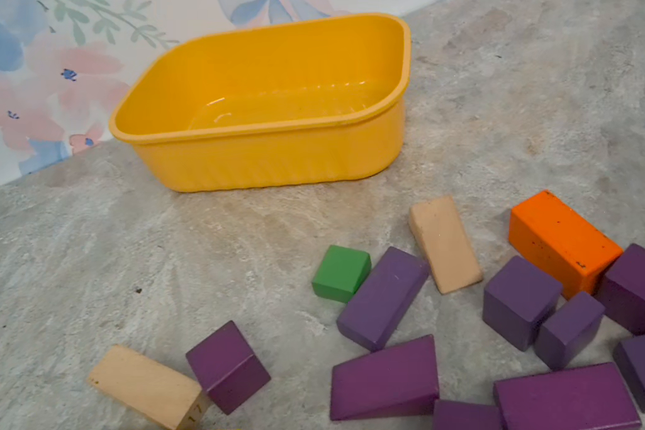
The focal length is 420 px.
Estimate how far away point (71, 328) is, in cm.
29.1
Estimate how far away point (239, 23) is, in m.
0.49
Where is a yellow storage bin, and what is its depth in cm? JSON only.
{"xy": [264, 107], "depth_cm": 43.6}
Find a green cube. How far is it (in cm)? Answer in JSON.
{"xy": [344, 269], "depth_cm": 26.9}
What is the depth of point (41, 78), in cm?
42.4
